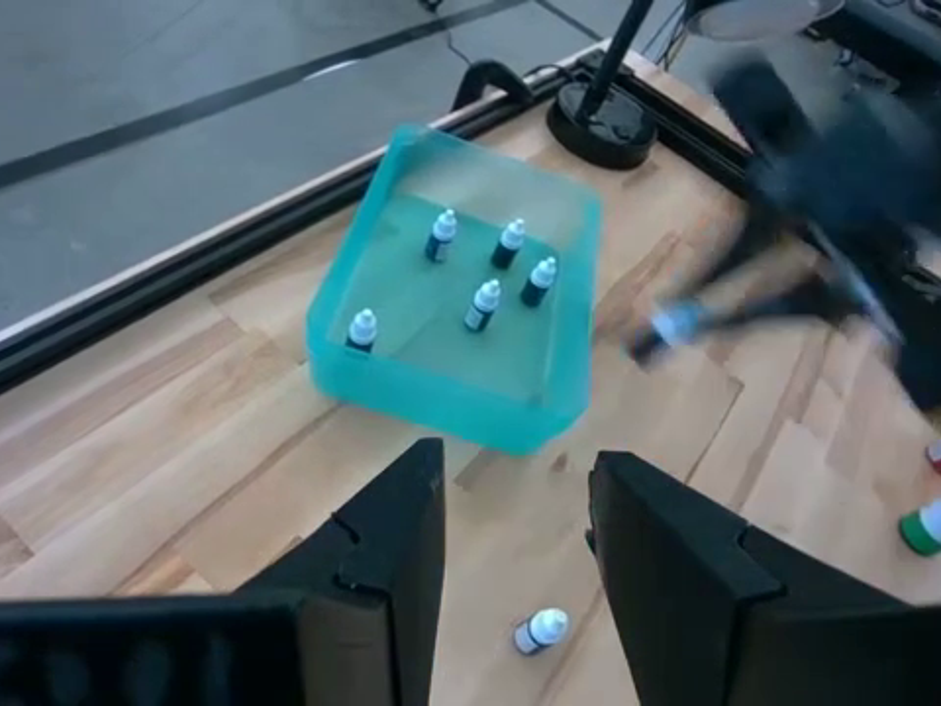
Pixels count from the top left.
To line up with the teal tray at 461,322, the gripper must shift left.
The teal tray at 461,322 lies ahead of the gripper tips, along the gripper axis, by 344mm.
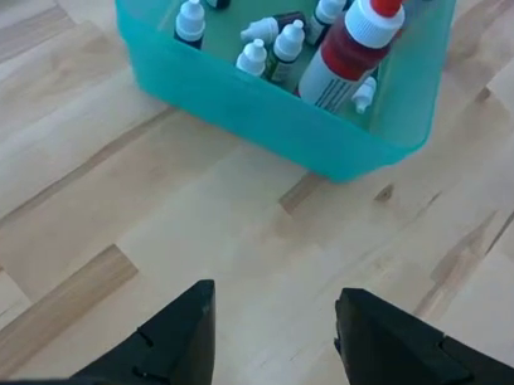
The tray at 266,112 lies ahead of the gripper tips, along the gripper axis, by 146mm.
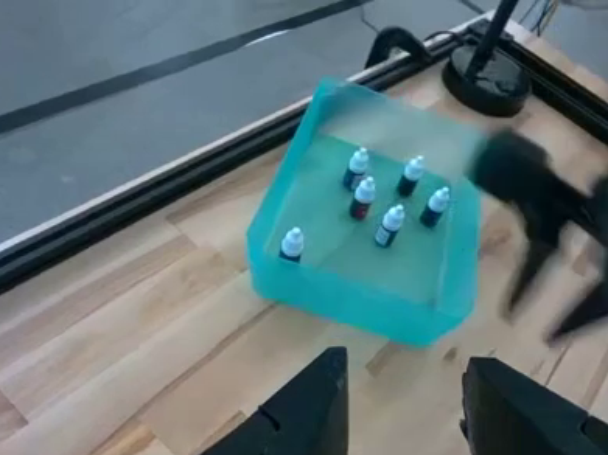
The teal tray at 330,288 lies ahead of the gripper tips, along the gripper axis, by 253mm.
